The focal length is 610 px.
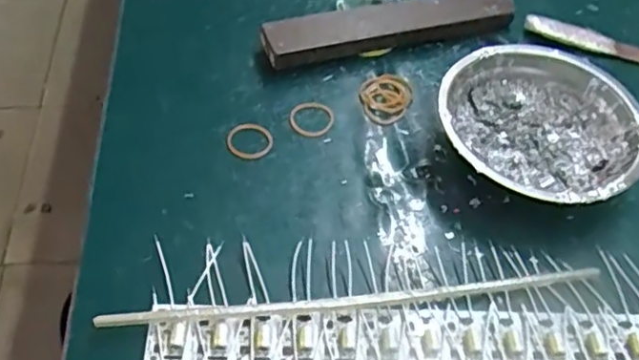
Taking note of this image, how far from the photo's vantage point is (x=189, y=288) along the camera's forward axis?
0.338 meters

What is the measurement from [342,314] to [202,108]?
18.3cm

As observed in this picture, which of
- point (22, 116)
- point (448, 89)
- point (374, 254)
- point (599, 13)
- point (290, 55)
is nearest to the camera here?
point (374, 254)

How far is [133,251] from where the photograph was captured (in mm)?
357

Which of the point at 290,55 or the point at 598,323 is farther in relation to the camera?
the point at 290,55

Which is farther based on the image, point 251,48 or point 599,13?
point 599,13

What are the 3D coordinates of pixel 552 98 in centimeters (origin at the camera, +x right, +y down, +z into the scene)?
(16.2, -5.6, 43.3)

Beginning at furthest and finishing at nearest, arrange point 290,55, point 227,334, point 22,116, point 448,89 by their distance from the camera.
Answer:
point 22,116
point 290,55
point 448,89
point 227,334

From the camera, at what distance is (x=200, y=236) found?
1.182ft

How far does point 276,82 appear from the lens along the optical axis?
1.446 feet

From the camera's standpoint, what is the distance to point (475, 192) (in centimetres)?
39.5

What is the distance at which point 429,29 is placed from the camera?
18.73 inches

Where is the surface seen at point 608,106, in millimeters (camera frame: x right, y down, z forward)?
(190, -48, 410)

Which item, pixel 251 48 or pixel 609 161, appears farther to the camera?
pixel 251 48

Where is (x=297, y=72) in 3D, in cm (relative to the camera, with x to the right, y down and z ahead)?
(-1.6, -7.8, 44.8)

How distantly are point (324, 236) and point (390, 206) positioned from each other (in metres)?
0.048

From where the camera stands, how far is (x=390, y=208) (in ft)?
1.262

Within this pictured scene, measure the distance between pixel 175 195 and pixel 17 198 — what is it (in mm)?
1238

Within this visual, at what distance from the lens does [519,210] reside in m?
0.391

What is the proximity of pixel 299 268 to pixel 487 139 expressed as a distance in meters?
0.159

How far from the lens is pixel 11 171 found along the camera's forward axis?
4.699 ft

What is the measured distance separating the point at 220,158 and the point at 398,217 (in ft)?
0.394

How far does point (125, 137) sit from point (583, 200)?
0.965 feet
